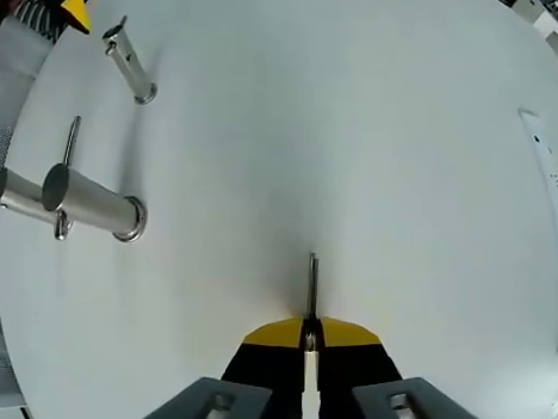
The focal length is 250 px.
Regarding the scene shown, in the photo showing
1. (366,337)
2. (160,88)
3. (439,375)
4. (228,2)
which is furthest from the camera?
(228,2)

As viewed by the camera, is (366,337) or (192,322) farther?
(192,322)

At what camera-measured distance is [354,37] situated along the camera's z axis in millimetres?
174

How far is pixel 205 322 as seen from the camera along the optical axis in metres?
0.12

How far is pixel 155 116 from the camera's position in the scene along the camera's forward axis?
147mm

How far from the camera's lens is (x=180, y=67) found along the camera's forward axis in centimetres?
15.8

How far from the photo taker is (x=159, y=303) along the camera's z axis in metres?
0.12

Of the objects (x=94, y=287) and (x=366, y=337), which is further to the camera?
(x=94, y=287)

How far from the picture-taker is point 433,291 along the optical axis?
12.7 centimetres

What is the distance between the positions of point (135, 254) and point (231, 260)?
5.8cm

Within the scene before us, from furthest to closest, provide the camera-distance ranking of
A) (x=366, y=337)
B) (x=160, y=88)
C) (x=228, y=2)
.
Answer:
(x=228, y=2)
(x=160, y=88)
(x=366, y=337)

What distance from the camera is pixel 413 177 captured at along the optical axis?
5.67 inches

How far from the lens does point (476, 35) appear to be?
20.5cm

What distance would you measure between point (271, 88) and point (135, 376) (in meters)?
0.20

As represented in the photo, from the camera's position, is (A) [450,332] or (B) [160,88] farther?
(B) [160,88]

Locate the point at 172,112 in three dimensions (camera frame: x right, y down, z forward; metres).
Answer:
(-0.071, -0.063, 0.148)

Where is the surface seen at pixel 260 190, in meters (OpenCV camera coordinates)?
(-0.010, -0.010, 0.138)

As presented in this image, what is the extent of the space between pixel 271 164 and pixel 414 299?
0.376ft

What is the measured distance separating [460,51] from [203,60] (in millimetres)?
266

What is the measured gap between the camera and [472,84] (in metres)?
0.17

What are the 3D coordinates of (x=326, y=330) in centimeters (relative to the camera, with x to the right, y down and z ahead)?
(1.9, 4.9, 9.4)

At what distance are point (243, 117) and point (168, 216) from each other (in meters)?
0.07

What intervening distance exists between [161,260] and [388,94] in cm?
18.4
